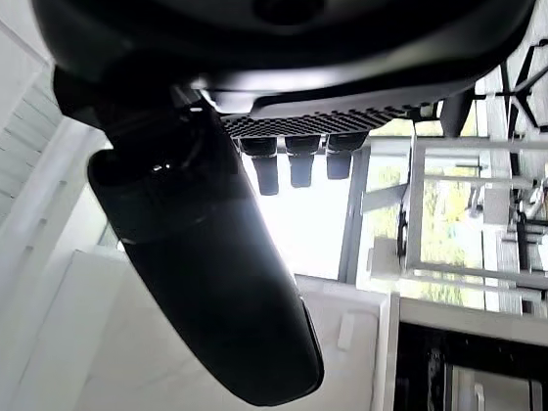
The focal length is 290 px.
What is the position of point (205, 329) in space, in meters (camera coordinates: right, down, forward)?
(-0.017, 0.031, 0.072)

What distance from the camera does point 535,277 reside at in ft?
4.001

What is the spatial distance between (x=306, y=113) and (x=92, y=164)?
46 mm

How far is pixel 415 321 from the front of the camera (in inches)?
50.98

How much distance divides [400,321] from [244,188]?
1405 mm

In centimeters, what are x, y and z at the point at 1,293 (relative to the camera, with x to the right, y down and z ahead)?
(-162.0, 52.1, 166.4)

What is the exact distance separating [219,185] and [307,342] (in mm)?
53

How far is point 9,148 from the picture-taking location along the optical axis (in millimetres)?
1633

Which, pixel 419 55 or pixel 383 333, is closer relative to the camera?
pixel 419 55

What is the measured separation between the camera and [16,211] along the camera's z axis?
168.8 cm

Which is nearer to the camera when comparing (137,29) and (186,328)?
(137,29)

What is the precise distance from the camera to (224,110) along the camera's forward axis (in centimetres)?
6.1

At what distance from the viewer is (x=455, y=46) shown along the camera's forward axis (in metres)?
0.047

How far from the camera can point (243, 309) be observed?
0.232 feet

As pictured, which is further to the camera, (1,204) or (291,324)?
(1,204)

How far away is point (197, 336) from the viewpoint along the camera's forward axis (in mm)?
73

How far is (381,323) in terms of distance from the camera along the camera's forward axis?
4.240 feet

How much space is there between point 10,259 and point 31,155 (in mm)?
648

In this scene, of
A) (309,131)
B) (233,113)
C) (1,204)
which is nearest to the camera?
(233,113)

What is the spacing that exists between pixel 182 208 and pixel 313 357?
0.060m

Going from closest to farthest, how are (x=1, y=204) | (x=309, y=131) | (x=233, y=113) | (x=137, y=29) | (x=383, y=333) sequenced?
(x=137, y=29) < (x=233, y=113) < (x=309, y=131) < (x=383, y=333) < (x=1, y=204)

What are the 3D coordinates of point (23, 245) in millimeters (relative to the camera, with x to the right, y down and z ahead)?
(-1552, 247, 1754)
